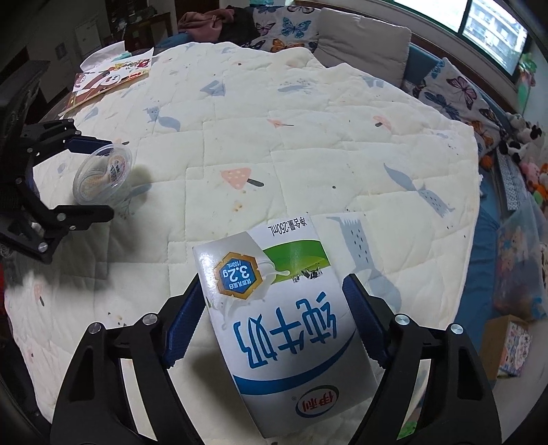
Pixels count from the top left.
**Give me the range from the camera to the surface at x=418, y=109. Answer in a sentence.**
It's 250 mm away.

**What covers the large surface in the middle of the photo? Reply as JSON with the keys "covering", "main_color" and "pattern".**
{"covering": "quilted cloth", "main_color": "off-white", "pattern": "scattered leaf-like shapes"}

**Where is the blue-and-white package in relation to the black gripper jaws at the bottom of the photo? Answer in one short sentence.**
The blue-and-white package is between the two black gripper jaws.

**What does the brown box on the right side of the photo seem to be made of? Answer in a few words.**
Cardboard

